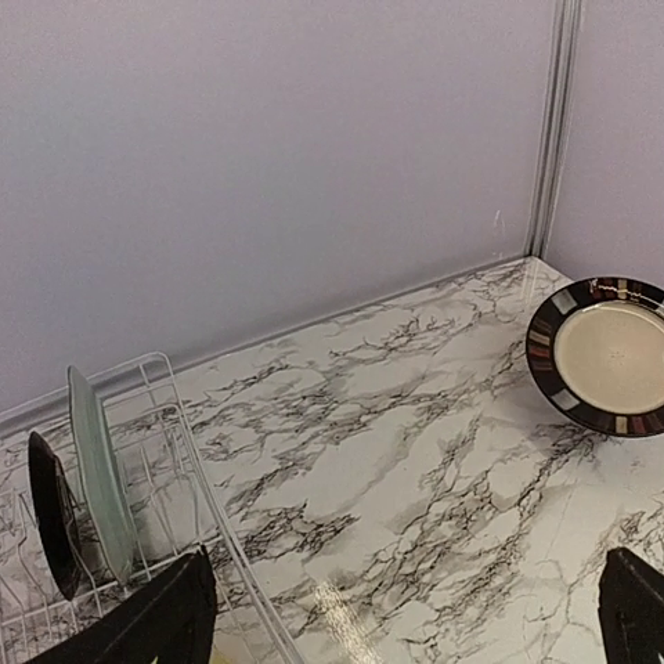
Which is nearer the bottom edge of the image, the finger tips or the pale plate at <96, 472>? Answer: the finger tips
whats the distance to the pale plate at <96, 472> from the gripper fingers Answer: roughly 11.3 inches
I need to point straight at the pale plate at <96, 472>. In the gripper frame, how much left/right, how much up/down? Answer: 8.6 inches to the left and 4.4 inches down
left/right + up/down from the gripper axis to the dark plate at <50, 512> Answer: 11.2 inches to the left and 6.1 inches down
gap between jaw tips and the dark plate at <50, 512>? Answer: roughly 13.8 inches
